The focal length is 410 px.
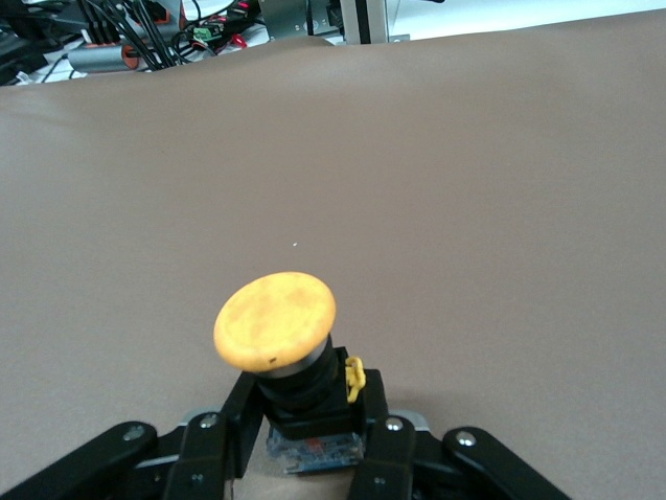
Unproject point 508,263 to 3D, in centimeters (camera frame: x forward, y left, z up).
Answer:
(20.9, -9.1, -0.7)

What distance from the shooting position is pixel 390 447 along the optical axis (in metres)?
0.10

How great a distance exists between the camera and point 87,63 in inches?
22.63

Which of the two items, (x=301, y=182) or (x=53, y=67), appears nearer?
(x=301, y=182)

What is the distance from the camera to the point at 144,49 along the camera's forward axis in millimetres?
530

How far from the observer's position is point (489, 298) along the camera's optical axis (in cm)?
19.7

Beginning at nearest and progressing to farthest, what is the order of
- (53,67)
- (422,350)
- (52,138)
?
(422,350)
(52,138)
(53,67)

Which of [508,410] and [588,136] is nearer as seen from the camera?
[508,410]

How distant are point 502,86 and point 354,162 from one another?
14.6 cm

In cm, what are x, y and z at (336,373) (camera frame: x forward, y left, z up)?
(13.4, -0.1, -4.1)

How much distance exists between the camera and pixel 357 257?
231 mm

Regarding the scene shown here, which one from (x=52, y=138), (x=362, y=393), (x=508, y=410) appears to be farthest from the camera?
(x=52, y=138)

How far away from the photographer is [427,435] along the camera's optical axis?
0.394 feet

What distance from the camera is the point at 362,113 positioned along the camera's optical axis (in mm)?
339

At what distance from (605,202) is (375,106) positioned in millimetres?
191

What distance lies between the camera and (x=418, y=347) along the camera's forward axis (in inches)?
7.34

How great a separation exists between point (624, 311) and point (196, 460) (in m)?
0.19

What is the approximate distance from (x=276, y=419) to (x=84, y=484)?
5.6 cm

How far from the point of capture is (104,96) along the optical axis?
473 mm

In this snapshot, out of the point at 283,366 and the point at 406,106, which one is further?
the point at 406,106

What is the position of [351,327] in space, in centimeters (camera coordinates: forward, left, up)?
(20.0, -0.9, -3.8)

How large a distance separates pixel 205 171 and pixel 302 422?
9.55 inches

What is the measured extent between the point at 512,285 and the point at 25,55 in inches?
30.31
